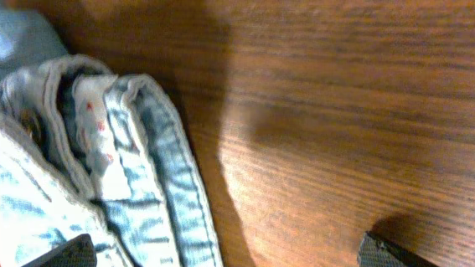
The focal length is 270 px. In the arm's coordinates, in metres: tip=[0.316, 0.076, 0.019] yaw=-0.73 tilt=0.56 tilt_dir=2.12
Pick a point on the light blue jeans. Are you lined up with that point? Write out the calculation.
Light blue jeans: pixel (79, 166)
Spot straight below the gripper: (261, 213)
Gap right in the picture ~ -0.062 m
Gap up in the picture ~ 0.021 m
Picture right, in the arm's axes = (cos(yaw), sin(yaw)) = (cos(-0.73), sin(-0.73)) = (0.745, -0.667)
Picture up, in the arm's axes = (-sin(yaw), cos(yaw)) = (0.667, 0.745)
Move = gap right * picture right + gap up * picture up = -0.062 * (0.745, -0.667) + 0.021 * (0.667, 0.745) = (-0.032, 0.057) m
New position = tip + move = (0.316, 0.076) + (-0.032, 0.057) = (0.284, 0.133) m
Length of the move = sqrt((-0.032)**2 + 0.057**2) = 0.065 m
Lined up (within 0.02 m)? 0.065 >= 0.02, so no
